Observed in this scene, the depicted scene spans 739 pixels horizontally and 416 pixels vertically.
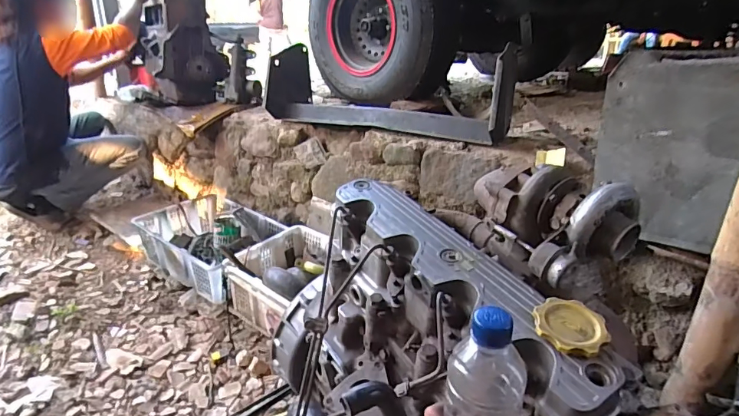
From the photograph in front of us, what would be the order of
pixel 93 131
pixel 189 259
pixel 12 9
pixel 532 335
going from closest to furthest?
1. pixel 532 335
2. pixel 189 259
3. pixel 12 9
4. pixel 93 131

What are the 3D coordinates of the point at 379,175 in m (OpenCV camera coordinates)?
(0.034, -0.106, 1.465)

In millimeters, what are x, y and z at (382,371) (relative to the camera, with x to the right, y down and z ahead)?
(18, 235, 649)

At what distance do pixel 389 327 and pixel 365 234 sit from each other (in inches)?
5.54

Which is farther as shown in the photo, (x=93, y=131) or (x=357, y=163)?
(x=93, y=131)

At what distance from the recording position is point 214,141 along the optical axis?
1.919m

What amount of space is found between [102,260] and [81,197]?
0.385m

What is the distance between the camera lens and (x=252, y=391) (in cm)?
121.9

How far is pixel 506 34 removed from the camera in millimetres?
2363

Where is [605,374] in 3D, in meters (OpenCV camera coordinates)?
(0.237, 0.167, 0.452)

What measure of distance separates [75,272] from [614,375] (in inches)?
71.02

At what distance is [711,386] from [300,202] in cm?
129.1

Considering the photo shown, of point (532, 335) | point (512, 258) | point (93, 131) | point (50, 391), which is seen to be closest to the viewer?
point (532, 335)

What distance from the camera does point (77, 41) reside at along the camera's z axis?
170.6cm

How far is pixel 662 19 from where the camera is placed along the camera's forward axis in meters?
1.570

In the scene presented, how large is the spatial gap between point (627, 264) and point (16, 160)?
2120 mm

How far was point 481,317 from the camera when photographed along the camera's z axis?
14.48 inches

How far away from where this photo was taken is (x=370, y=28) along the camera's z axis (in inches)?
78.49

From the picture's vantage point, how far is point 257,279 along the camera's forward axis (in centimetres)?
128.0

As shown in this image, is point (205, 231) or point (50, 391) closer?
point (50, 391)

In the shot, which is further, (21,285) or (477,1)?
(477,1)

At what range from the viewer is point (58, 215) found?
1891 millimetres

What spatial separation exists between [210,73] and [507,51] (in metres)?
1.345
